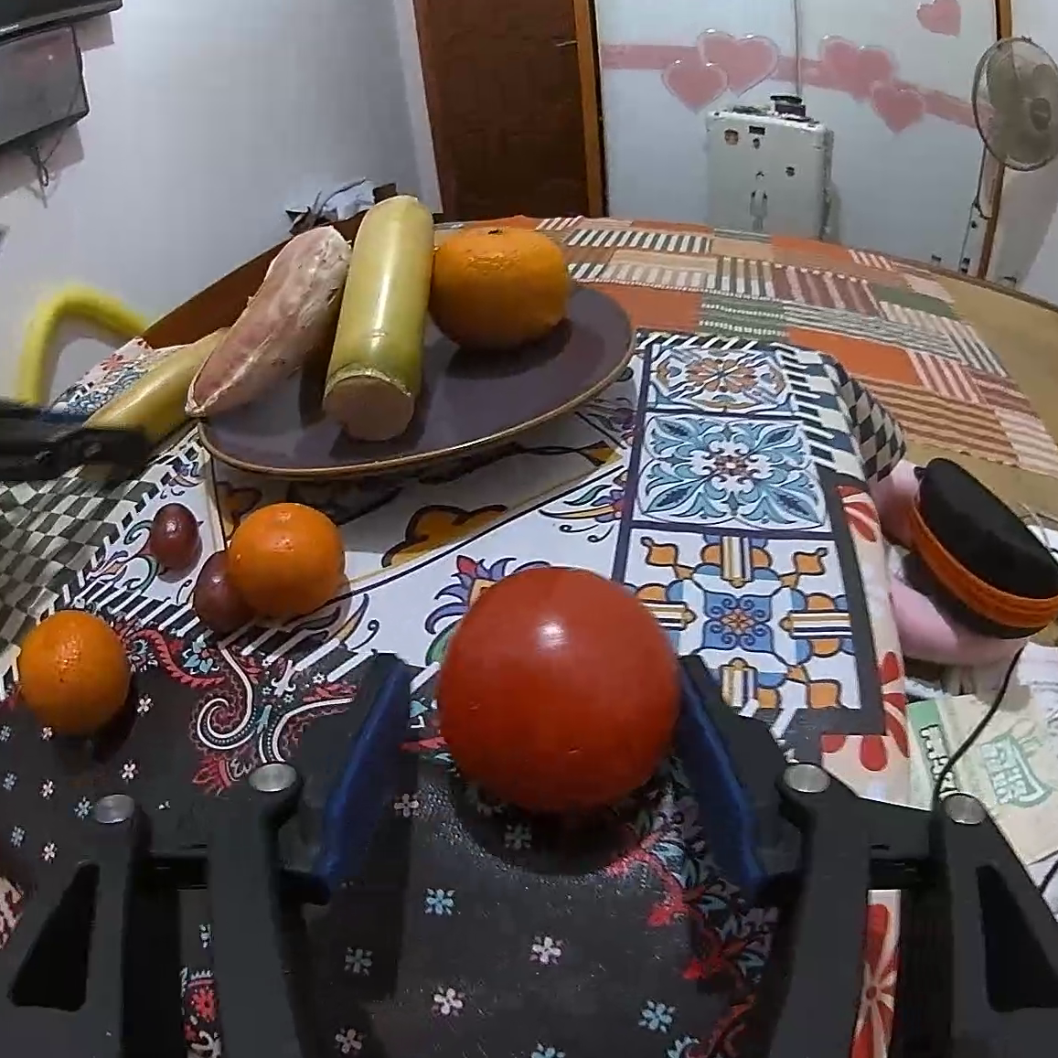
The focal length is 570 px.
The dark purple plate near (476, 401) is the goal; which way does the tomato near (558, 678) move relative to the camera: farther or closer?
Farther.

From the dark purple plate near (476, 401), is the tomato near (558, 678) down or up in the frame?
Down.

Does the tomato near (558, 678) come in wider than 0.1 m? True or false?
False.

